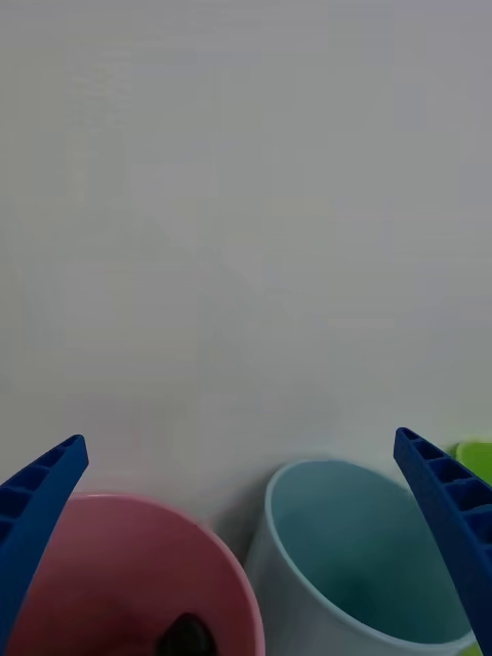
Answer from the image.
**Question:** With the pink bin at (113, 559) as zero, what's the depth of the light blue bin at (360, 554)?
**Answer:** about 101 millimeters

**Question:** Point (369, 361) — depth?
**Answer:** about 350 millimeters

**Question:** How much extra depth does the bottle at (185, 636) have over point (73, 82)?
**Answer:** about 42 millimeters

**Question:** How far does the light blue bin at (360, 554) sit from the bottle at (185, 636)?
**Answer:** about 198 millimeters

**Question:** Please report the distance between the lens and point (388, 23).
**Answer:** about 251 millimeters

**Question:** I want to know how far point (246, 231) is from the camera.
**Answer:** about 262 millimeters

